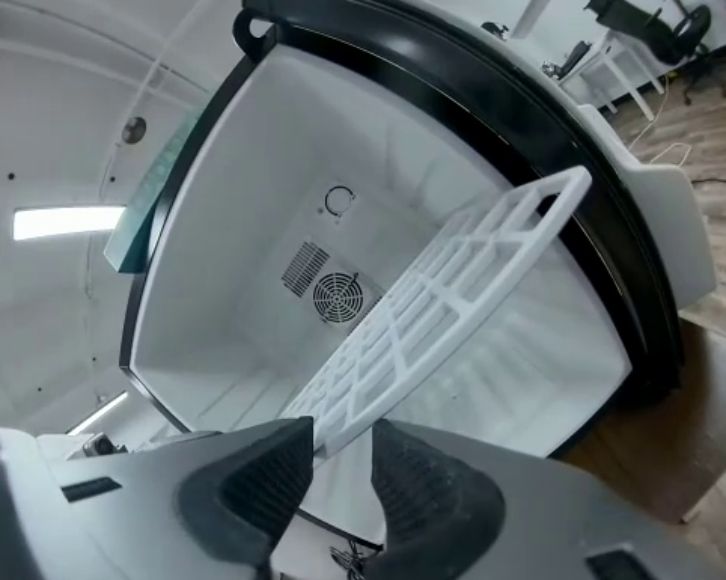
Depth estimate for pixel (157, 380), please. 207 millimeters
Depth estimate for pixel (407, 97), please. 118 millimeters
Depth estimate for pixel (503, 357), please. 301 millimeters
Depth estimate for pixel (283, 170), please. 245 millimeters
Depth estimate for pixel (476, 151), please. 124 millimeters
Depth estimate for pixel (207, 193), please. 168 millimeters
